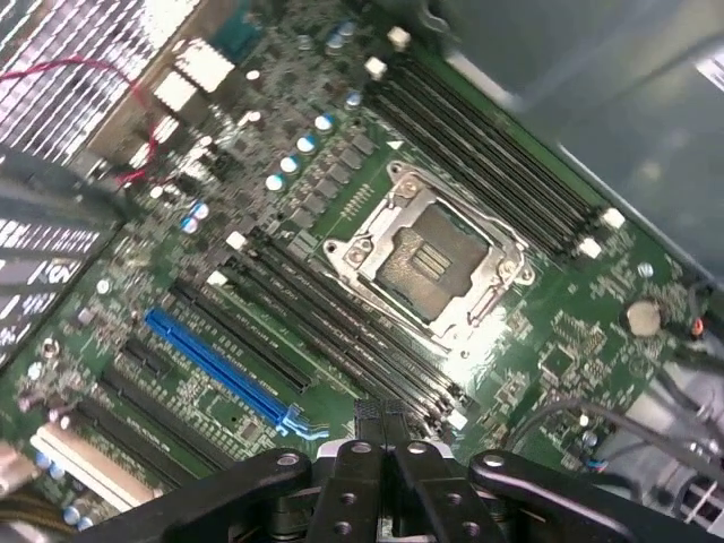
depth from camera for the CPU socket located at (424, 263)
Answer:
9.7 in
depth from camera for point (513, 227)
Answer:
9.8 in
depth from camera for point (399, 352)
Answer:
9.6 in
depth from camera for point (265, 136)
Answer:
9.6 in
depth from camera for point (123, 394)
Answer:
9.2 in
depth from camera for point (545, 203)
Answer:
9.7 in
